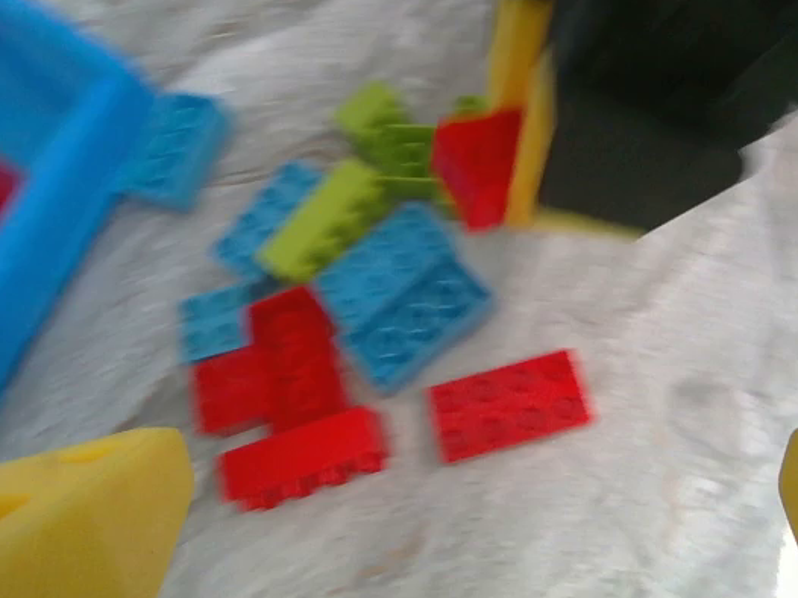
Query: On the screen, to get to the small red lego @ x=489, y=412, which vertical direction does the light blue lego @ x=296, y=178 need to take?
Result: Down.
Query: Answer right or left: where is the light blue lego @ x=296, y=178 relative to the small red lego @ x=489, y=412 in the photo?
Result: Left.
Query: In this wrist-camera shot, is the green brick @ x=351, y=199 to the right or the left of the small red lego @ x=489, y=412?
Result: Left.
Query: Will the fingertips stop short of the light blue lego @ x=296, y=178 if the gripper is pushed forward 50 cm? (Y/N)
Result: N.
Query: Which way must the blue tray @ x=44, y=97 move, left or right in the image, to line up with the gripper?
Result: Right.
